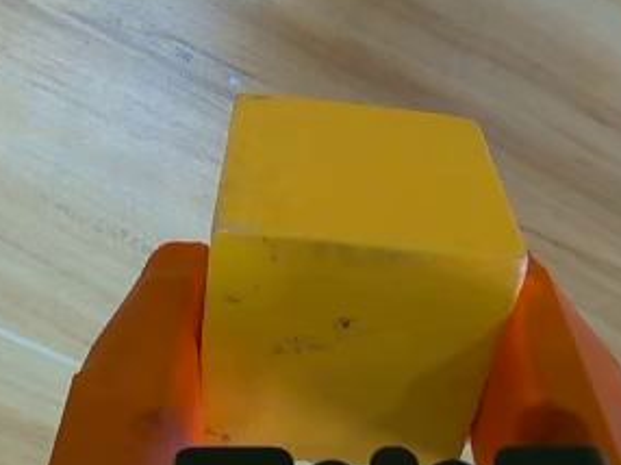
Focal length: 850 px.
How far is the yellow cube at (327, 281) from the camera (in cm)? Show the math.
Actual size ≈ 4.4 cm
Edges: (209, 267), (513, 304)
Size in pixels = √((513 − 209)² + (304 − 267)²) = 306 px
Distance from the camera = focal length × actual size ÷ size in pixels = 850 × 4.4 ÷ 306 = 12.2 cm
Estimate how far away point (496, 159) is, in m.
0.235
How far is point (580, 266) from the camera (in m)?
0.249
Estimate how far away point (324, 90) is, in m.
0.227
